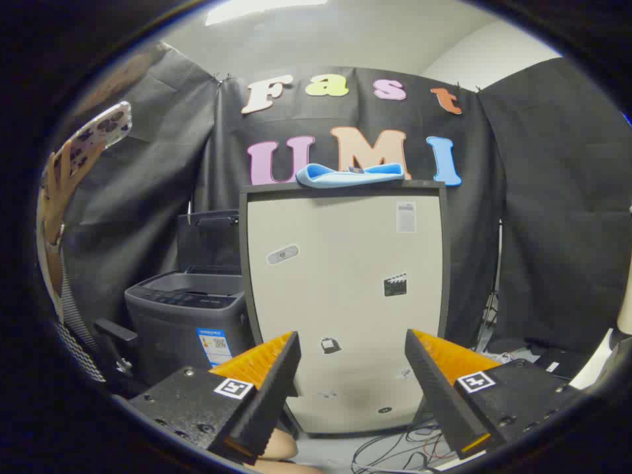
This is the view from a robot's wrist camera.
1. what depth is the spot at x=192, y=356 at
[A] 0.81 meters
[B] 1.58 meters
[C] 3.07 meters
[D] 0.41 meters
[D] 0.41 meters
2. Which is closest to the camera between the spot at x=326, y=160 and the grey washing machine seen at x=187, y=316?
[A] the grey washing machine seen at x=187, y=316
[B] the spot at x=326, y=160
[A] the grey washing machine seen at x=187, y=316
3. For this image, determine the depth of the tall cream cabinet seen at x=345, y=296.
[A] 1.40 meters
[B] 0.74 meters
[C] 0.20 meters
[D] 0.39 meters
[D] 0.39 meters
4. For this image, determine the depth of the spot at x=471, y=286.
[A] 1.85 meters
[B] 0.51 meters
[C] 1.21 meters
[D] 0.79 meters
[D] 0.79 meters
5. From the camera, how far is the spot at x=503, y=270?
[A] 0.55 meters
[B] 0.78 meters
[B] 0.78 meters
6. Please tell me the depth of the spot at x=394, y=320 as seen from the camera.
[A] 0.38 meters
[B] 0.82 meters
[A] 0.38 meters
